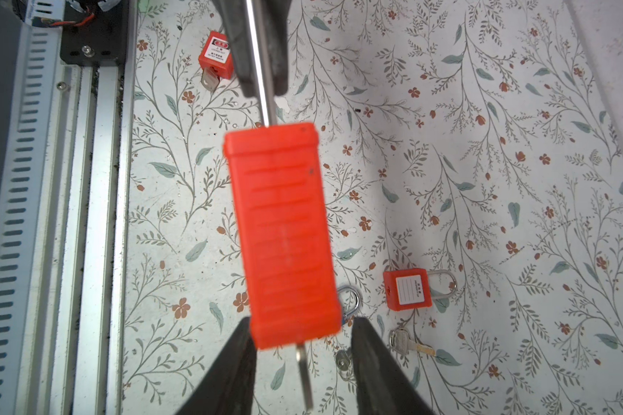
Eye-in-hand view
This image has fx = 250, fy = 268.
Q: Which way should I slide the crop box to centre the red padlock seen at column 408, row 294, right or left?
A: Right
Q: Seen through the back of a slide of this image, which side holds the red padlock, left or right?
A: Left
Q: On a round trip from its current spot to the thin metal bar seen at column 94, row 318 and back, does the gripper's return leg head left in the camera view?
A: No
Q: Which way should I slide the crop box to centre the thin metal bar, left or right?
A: Left
